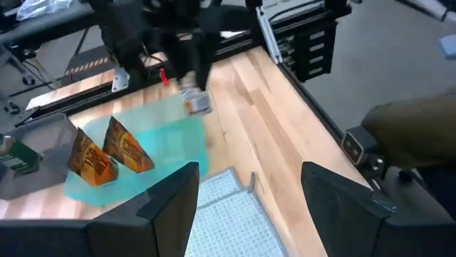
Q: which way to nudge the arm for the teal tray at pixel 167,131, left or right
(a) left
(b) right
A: a
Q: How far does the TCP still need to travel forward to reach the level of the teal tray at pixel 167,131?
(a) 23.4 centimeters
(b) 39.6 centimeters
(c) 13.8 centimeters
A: b
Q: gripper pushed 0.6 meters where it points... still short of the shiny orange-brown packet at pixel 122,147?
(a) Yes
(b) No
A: b
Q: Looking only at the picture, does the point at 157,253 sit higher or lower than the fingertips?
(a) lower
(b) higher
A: a
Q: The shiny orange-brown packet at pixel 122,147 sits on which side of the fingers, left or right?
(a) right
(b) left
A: b
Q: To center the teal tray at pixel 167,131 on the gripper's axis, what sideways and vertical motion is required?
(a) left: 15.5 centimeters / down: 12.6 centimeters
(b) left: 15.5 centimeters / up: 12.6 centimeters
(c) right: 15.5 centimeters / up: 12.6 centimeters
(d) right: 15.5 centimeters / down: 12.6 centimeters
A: a
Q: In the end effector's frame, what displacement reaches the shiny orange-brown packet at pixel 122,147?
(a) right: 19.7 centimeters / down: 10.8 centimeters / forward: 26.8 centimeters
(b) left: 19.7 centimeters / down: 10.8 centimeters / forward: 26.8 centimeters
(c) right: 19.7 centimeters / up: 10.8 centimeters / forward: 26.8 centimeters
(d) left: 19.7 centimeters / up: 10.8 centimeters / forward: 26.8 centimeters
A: b
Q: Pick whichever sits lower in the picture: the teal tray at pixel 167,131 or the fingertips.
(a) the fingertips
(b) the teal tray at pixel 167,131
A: a
